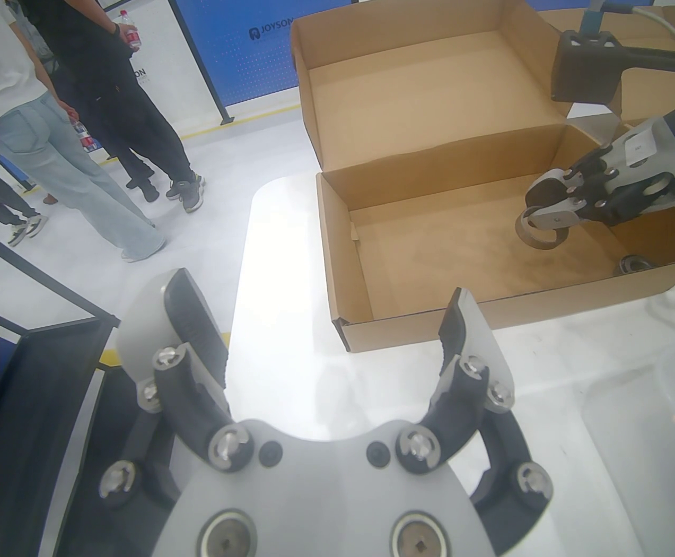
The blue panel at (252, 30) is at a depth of two thousand twenty-seven millimetres.
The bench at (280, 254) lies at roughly three hundred forty-four millimetres from the camera.
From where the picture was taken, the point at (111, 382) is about one thousand fifteen millimetres away.
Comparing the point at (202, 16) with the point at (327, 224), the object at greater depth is the point at (202, 16).
